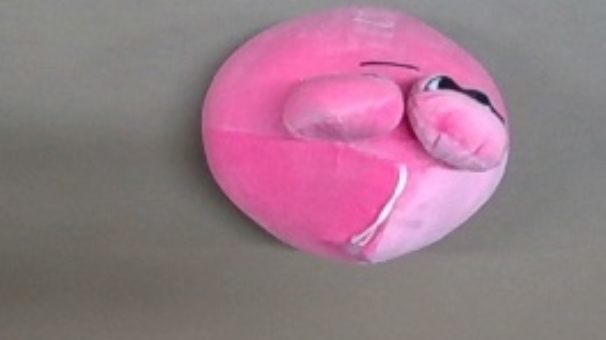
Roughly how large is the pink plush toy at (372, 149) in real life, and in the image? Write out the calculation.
Real size: about 16.3 cm
Edge pixels: (259, 35), (452, 229)
Size in the image = sqrt((452 - 259)^2 + (229 - 35)^2) = 274 px
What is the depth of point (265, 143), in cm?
51.0
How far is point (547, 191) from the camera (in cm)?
62.4
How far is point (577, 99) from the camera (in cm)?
61.0
